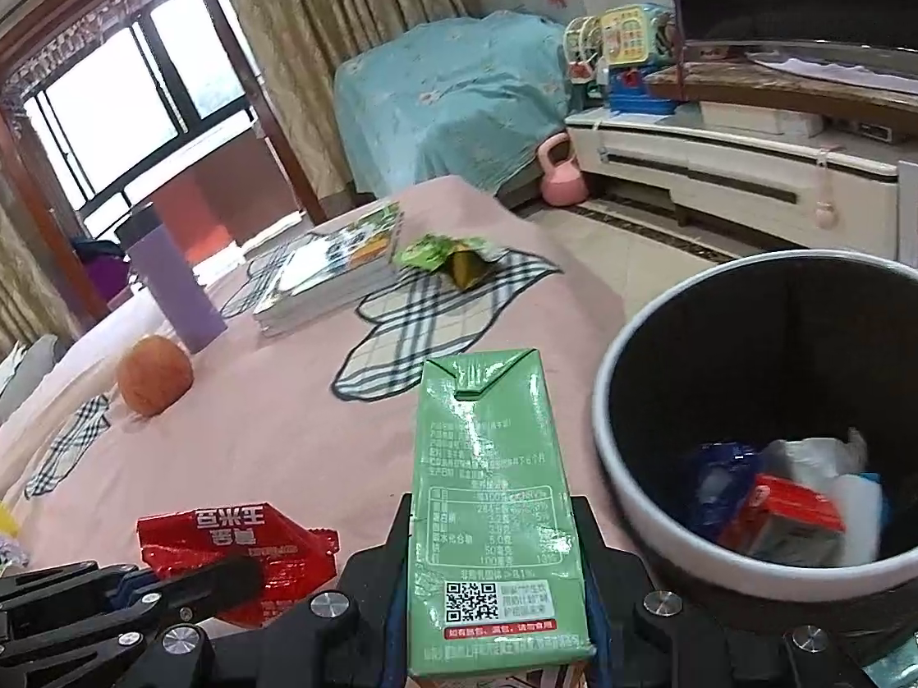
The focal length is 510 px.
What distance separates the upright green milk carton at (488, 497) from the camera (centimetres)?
9.9 cm
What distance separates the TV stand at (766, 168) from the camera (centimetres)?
93.3 cm
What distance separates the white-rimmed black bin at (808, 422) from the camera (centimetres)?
28.9 cm
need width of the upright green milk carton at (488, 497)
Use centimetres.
3.2 cm
